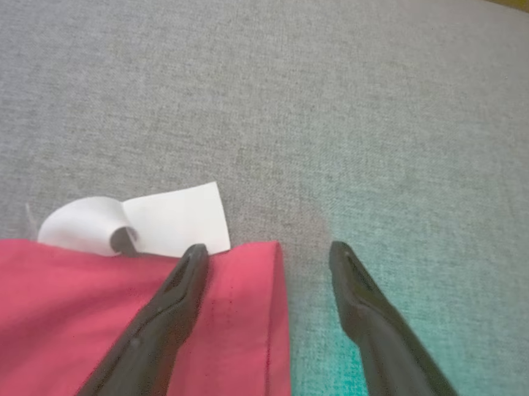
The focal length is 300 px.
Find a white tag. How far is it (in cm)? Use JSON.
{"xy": [174, 220], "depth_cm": 10.7}
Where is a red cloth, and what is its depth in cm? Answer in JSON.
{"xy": [2, 314], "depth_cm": 8.5}
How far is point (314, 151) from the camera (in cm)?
12.5
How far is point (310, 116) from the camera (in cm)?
13.2
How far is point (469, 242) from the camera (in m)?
0.121
